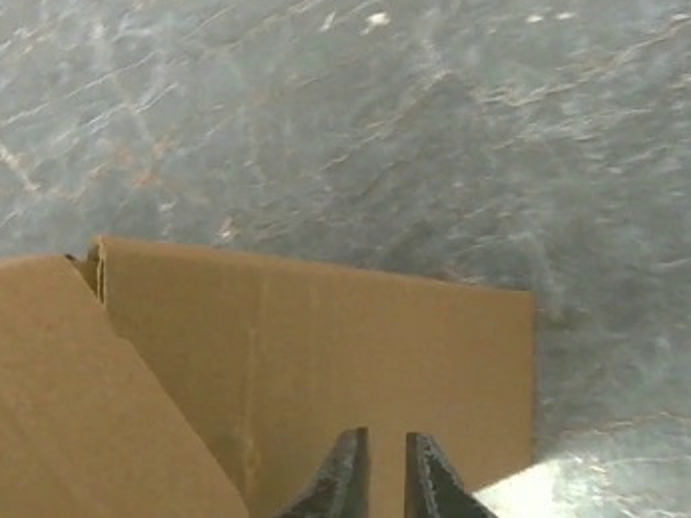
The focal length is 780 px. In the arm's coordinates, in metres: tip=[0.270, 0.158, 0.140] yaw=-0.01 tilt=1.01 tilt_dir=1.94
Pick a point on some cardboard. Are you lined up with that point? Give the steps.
Cardboard: pixel (277, 353)
Spot straight below the gripper: (386, 449)
Gap right in the picture: about -0.015 m
Gap up in the picture: about 0.019 m
Picture right, in the arm's axes = (cos(yaw), sin(yaw)) = (cos(-0.01), sin(-0.01)) = (1.000, -0.010)
Picture up, in the arm's axes = (-sin(yaw), cos(yaw)) = (0.010, 1.000)
Move = gap right * picture right + gap up * picture up = -0.015 * (1.000, -0.010) + 0.019 * (0.010, 1.000) = (-0.015, 0.019) m
New position = tip + move = (0.270, 0.158) + (-0.015, 0.019) = (0.255, 0.177) m
Length of the move = sqrt((-0.015)^2 + 0.019^2) = 0.024 m
Lined up (within 0.02 m)? 0.024 >= 0.02, so no
